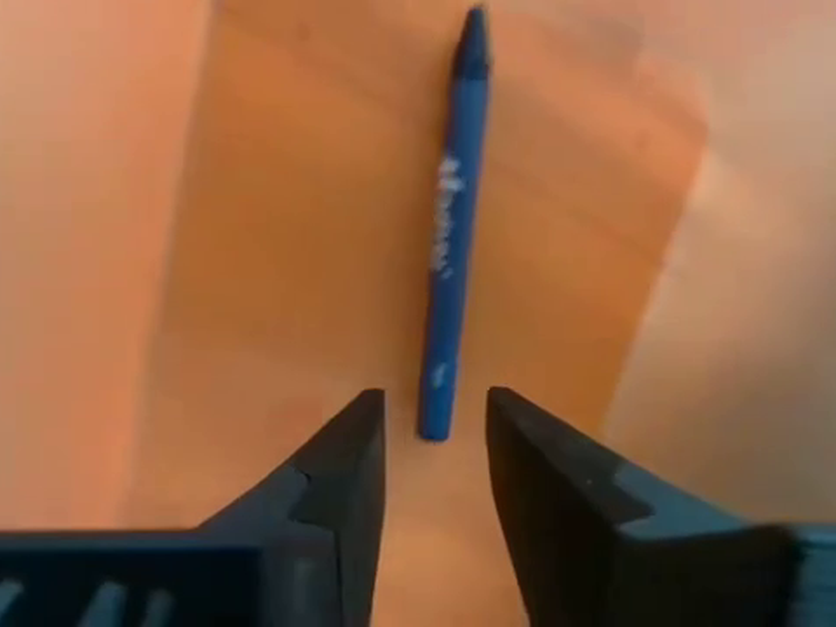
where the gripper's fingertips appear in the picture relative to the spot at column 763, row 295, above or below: below
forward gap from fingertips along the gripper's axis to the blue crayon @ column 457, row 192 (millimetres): 20
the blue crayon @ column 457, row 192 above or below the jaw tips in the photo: above
